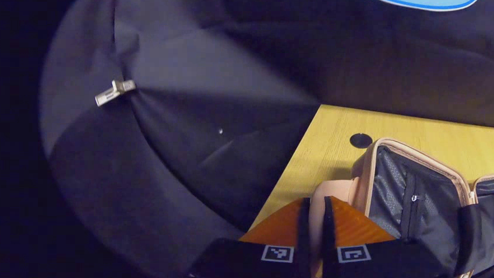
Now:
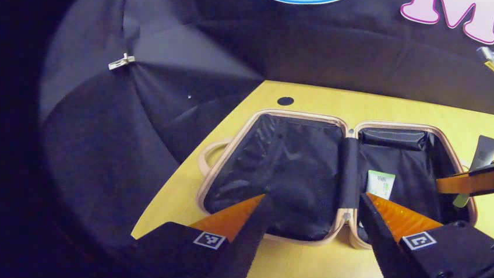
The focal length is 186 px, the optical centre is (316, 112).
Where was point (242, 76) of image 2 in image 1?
[291, 100]
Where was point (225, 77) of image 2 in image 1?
[266, 102]
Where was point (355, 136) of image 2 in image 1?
[474, 198]
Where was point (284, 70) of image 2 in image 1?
[354, 93]
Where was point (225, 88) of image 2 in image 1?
[267, 117]
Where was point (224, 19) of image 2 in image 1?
[271, 19]
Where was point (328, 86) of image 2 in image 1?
[409, 115]
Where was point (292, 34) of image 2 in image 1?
[382, 49]
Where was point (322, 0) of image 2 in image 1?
[440, 7]
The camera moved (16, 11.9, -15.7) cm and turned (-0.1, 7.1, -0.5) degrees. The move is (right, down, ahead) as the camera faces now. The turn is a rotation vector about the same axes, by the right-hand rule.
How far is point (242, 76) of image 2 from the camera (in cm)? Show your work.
Same point in image 1: (291, 100)
Lens distortion: too large to triangulate
Estimated depth ≈ 65.7 cm
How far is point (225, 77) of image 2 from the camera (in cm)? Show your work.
Same point in image 1: (266, 102)
Lens distortion: too large to triangulate
Estimated depth ≈ 62.3 cm
